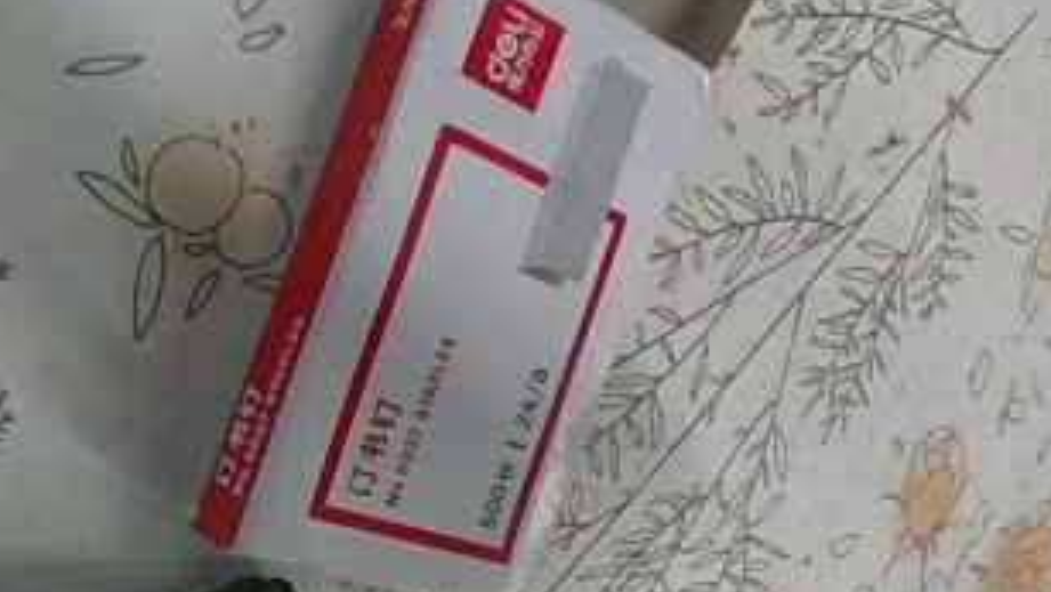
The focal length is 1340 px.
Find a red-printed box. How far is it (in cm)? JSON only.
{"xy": [446, 316], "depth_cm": 14.2}
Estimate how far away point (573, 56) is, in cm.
14.6
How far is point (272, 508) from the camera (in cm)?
13.4
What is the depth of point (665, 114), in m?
0.16
